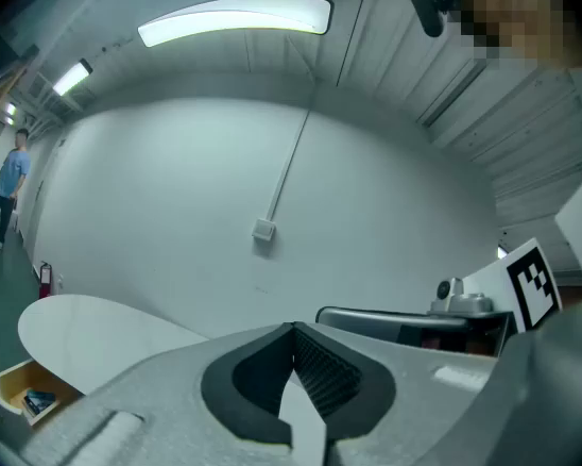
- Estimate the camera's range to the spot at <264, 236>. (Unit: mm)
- It's roughly 743 millimeters from the lens.
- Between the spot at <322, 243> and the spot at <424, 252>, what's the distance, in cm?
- Roughly 70.3 centimeters.
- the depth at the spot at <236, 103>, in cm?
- Depth: 95.1 centimeters.
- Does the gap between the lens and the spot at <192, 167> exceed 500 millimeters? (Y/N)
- Y.
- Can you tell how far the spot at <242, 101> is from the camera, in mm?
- I'd say 956 millimeters.
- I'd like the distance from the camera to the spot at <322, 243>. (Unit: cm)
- Close to 79.9 centimeters.
